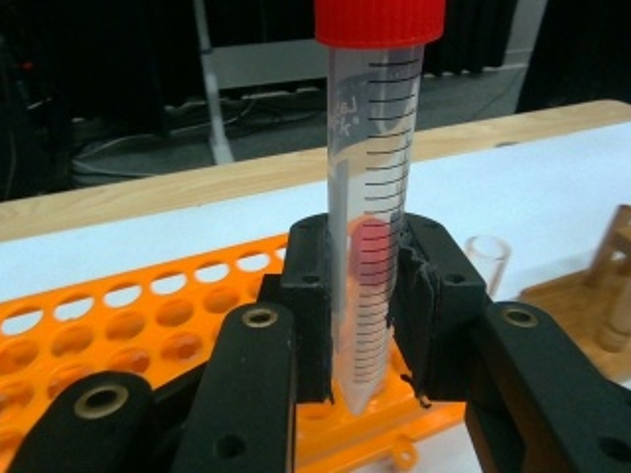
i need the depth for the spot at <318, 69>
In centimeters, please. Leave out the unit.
171.7

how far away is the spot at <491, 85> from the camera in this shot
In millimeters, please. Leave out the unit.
2316

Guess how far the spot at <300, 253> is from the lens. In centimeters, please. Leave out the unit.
8.3

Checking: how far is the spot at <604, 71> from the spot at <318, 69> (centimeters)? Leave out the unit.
98.6

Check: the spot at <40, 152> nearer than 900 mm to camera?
No.

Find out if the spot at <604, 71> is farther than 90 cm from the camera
Yes.

